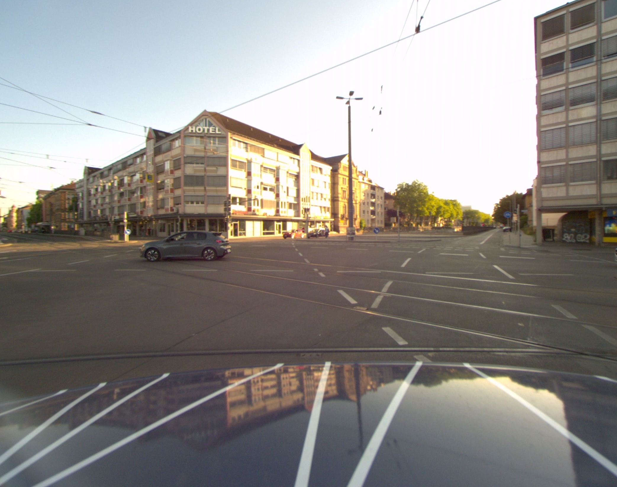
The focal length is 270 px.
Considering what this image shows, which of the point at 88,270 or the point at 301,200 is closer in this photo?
the point at 88,270

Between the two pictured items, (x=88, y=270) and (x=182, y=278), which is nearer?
(x=182, y=278)

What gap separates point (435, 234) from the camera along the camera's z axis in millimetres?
40296

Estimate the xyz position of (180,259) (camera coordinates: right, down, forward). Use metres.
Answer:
(-5.84, 0.69, 12.96)

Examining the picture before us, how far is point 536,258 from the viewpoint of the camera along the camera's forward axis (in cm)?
1386

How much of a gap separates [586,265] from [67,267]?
2273 cm

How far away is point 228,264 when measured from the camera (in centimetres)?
1246

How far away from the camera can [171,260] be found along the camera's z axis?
1300cm

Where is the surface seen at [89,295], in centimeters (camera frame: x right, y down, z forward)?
(-536, 125, 716)

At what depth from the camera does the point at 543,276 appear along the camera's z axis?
8.55m

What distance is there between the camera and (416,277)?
28.7 ft

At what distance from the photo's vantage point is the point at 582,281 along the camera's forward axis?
24.7ft

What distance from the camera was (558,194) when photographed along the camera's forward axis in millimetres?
20630

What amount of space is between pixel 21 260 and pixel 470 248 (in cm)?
2786

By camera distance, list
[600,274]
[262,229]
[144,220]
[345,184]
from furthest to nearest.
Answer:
[345,184]
[144,220]
[262,229]
[600,274]

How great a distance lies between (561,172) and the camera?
66.7 feet

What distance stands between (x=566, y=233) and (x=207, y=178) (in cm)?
4411

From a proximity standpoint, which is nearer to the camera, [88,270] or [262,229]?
[88,270]

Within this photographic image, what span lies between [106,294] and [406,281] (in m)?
8.04

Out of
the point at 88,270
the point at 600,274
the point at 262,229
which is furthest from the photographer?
the point at 262,229

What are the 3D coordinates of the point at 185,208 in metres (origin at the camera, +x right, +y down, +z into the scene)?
(-20.87, -6.19, 47.41)

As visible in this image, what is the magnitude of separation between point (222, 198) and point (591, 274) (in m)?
41.2

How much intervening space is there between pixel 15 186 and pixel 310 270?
32.0 meters
